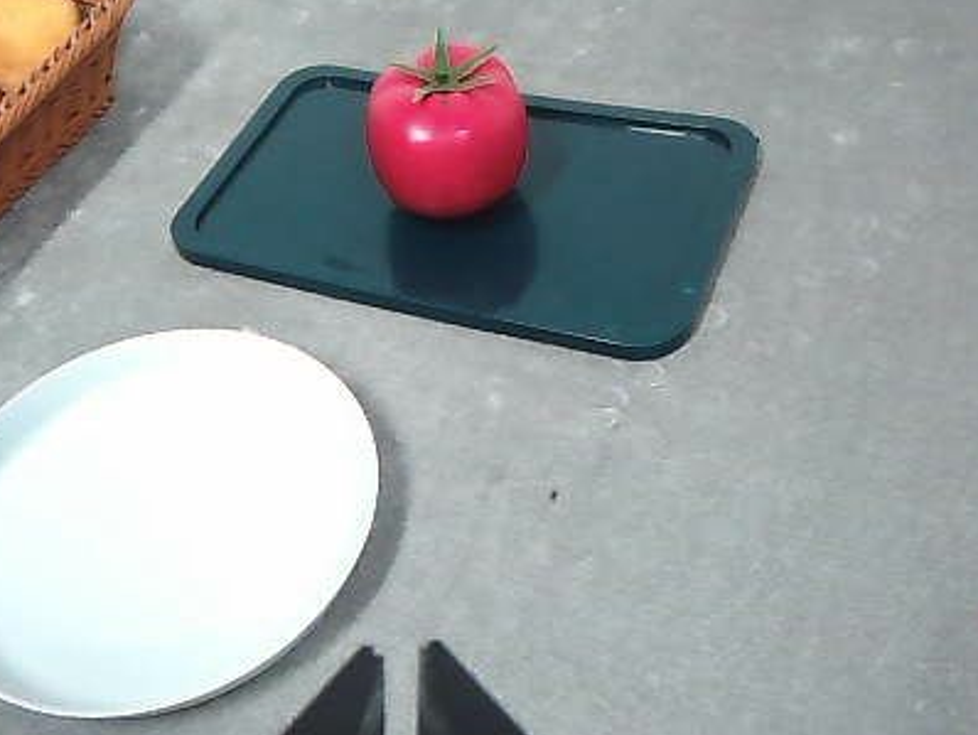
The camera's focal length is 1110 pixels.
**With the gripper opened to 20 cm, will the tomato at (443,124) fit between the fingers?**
Yes.

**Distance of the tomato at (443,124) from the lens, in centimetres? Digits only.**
50

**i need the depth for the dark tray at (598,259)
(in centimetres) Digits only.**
51

